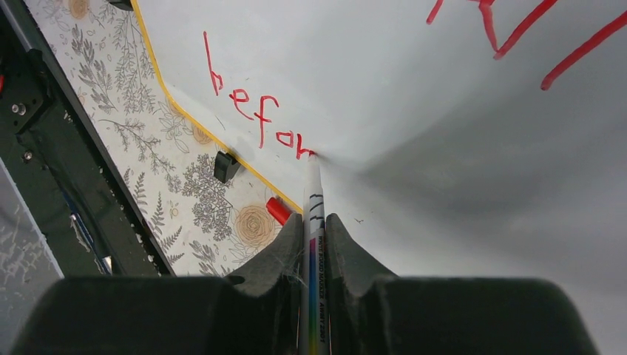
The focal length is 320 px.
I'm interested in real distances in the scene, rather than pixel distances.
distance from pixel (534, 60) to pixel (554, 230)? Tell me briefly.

The straight-line distance between pixel (534, 60) and pixel (554, 230) is 6.7 cm.

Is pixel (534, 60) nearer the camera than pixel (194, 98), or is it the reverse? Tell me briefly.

Depth-wise, of pixel (534, 60) and pixel (194, 98), the nearer is pixel (534, 60).

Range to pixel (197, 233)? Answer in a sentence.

Seen from the camera, pixel (197, 233) lies at a depth of 32.0 cm.

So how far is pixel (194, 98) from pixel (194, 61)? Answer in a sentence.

The direct distance between pixel (194, 98) and pixel (194, 61) works out to 4.5 cm.

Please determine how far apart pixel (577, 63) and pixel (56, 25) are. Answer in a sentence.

The real-world distance between pixel (577, 63) and pixel (56, 25) is approximately 48.5 cm.

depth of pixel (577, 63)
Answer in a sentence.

Seen from the camera, pixel (577, 63) lies at a depth of 8.3 cm.

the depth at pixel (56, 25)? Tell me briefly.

The camera sees pixel (56, 25) at a depth of 36.3 cm.

